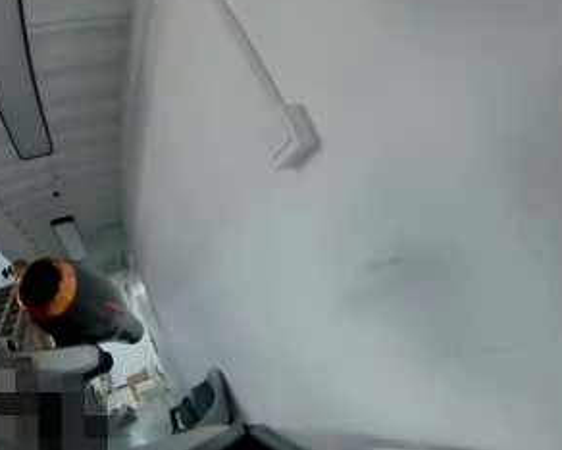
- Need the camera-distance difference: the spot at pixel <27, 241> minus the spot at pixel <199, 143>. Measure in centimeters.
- 171 cm
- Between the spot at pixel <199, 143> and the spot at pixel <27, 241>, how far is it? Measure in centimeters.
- 312 cm
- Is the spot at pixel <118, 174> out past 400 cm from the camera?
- no
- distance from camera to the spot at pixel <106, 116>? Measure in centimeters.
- 181 cm
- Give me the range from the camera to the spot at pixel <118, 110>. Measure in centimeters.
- 182 cm
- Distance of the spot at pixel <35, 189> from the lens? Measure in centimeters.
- 203 cm
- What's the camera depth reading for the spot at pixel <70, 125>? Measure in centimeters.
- 170 cm
